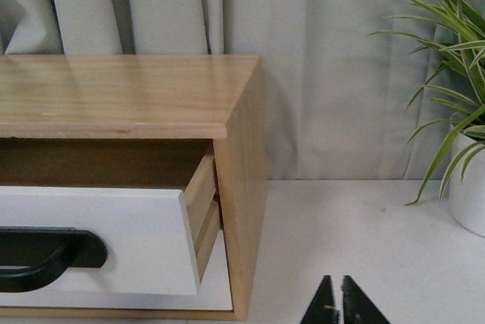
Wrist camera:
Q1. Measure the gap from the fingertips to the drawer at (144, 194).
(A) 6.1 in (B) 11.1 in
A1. (A) 6.1 in

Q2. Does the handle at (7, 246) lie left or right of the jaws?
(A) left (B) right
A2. (A) left

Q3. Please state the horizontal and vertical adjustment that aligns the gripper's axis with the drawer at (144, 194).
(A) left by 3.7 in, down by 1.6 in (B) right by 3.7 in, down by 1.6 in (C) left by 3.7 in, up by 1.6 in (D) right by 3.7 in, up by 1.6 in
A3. (A) left by 3.7 in, down by 1.6 in

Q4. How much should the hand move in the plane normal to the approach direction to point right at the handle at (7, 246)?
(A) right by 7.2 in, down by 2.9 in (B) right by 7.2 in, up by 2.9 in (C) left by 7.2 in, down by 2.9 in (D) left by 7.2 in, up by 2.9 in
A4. (C) left by 7.2 in, down by 2.9 in

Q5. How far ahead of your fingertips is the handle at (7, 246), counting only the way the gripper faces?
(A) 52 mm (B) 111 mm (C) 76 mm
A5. (B) 111 mm

